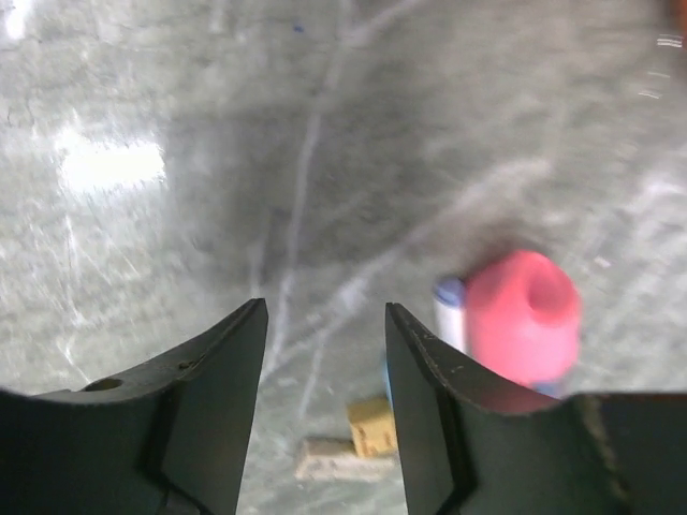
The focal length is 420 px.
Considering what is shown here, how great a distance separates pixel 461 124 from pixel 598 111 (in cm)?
5.3

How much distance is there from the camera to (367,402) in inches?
8.41

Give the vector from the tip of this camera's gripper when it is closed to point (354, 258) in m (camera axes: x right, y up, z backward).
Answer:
(0.011, 0.019, -0.014)

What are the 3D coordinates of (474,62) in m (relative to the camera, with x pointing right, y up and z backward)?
(0.041, 0.062, -0.130)

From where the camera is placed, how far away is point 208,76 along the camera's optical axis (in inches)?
4.58

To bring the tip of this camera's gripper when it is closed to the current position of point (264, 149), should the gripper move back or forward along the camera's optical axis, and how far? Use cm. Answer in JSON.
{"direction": "back", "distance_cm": 1.8}

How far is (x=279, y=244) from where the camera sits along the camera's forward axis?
0.500 feet

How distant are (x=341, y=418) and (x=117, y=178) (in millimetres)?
159

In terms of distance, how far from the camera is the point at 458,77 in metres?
0.132

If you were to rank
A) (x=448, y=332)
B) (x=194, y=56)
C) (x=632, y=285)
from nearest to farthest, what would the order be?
(x=194, y=56), (x=448, y=332), (x=632, y=285)

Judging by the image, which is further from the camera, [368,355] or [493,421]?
[368,355]

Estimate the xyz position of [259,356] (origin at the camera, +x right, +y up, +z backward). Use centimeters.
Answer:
(-2.7, -3.1, -13.5)

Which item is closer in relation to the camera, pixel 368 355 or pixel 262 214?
pixel 262 214

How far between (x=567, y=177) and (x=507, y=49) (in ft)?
0.196

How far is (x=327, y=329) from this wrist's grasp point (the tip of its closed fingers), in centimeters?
3.5

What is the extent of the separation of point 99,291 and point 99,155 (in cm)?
5.1

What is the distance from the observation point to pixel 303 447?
22.6 centimetres

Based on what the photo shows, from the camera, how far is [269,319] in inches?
6.77

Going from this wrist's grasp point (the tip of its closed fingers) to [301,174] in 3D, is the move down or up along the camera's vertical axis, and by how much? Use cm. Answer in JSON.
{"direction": "up", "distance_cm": 4.6}

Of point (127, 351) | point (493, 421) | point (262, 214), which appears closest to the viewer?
point (493, 421)

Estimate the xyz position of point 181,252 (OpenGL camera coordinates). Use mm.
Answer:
(-56, 3, -146)

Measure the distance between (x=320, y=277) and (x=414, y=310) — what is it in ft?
0.161

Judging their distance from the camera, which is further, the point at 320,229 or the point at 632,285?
the point at 632,285

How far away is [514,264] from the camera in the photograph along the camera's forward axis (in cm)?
15.8

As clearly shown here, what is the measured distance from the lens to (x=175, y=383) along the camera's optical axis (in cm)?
7.6

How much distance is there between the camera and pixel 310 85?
0.124 meters

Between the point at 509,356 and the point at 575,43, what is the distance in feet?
0.359
